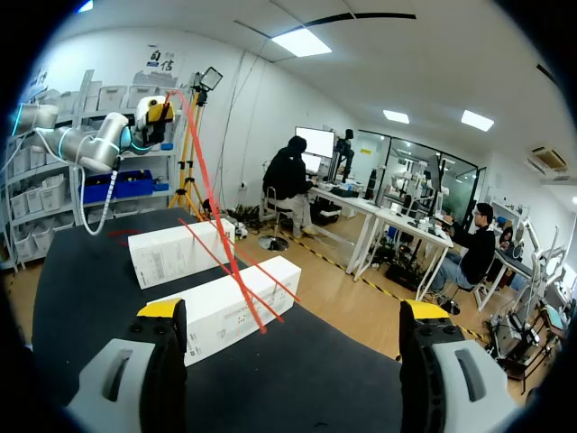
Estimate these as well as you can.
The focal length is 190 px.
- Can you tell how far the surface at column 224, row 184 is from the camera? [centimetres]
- ~275.5 centimetres
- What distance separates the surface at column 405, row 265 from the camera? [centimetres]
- ~228.5 centimetres
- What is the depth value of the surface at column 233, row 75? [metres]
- ~2.067 metres
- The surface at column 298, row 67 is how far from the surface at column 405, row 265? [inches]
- ~142.5 inches
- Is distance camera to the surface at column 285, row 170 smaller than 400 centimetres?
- yep
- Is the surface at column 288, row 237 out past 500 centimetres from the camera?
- nope
